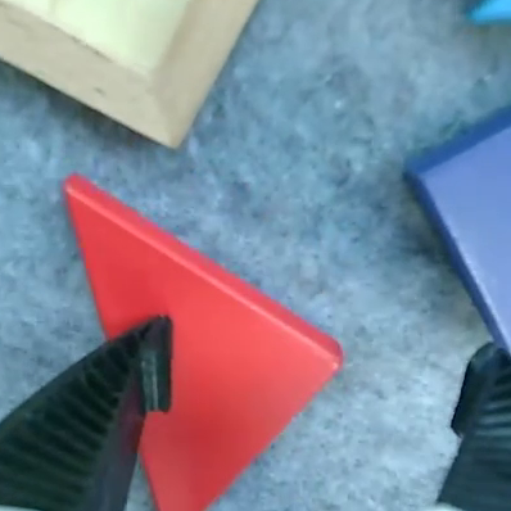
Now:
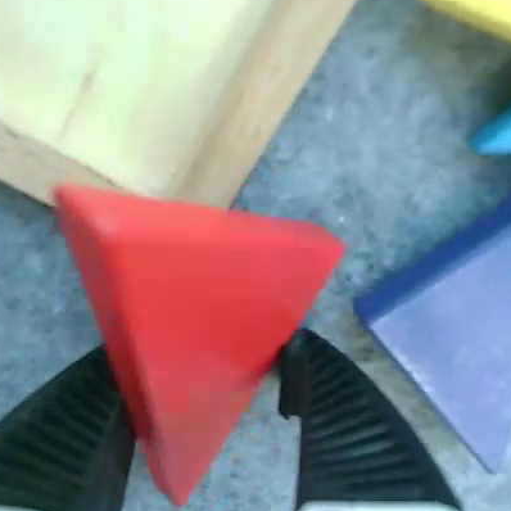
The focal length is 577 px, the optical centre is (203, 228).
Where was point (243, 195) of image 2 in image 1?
[233, 74]
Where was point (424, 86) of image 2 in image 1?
out of view
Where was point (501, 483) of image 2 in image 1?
out of view
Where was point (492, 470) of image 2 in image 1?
hidden
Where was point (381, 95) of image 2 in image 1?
out of view
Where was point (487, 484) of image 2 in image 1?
hidden
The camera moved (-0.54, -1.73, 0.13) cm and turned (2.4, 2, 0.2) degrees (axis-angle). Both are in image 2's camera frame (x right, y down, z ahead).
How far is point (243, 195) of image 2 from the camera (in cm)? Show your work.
Match in image 1: (233, 74)
Lens distortion: small
Without the rotation = (233, 74) rotated by (-2.4, -2, -0.2) degrees = (212, 100)
Parallax in y = 100 - 195 = -95 px
Pixels from centre = 100 - 228 = -128 px
Depth = (focal length × move down - pixels from centre × move ahead) / parallax = (577 × (-1.73) - (-128) × 0.13) / (-95) = (-998.21 - (-16.64)) / (-95) = -981.57 / (-95) = 10.3 cm
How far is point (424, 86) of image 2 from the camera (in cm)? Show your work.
Match in image 1: out of view, so can't triangulate
Estimated depth ≈ 9.8 cm
